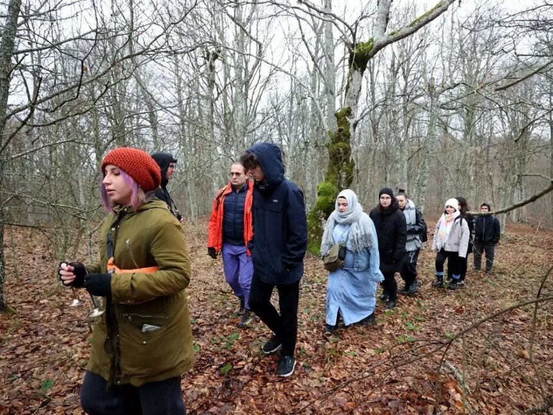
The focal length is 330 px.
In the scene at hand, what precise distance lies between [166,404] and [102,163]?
138 centimetres

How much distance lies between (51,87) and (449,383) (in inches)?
233

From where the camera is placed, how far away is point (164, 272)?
1.77 meters

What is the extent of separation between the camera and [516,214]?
77.4ft

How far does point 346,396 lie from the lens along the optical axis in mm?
2906

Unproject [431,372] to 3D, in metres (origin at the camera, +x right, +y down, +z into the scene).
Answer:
(1.54, 1.63, 3.12)

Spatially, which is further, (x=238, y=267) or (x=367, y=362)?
(x=238, y=267)

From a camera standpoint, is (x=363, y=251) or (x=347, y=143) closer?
(x=363, y=251)

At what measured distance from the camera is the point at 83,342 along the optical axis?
157 inches

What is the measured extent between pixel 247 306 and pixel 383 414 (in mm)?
2041

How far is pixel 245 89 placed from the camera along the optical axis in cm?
1336

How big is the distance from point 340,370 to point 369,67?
49.8 ft

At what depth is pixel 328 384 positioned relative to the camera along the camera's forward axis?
3.11 meters

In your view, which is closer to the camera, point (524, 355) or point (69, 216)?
point (524, 355)

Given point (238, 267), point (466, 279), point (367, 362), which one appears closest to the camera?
point (367, 362)

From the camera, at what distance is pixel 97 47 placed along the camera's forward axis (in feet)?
21.2

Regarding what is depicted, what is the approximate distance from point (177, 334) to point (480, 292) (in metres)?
6.05

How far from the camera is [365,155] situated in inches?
575

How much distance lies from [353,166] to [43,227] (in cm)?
603

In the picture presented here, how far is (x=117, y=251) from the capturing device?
75.5 inches

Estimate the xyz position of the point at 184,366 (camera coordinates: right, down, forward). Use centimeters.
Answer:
(-51, 90, 190)

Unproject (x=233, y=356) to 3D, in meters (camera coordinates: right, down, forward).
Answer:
(-0.45, 1.60, 3.55)

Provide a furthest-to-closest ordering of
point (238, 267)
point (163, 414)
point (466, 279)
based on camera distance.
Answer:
point (466, 279) → point (238, 267) → point (163, 414)
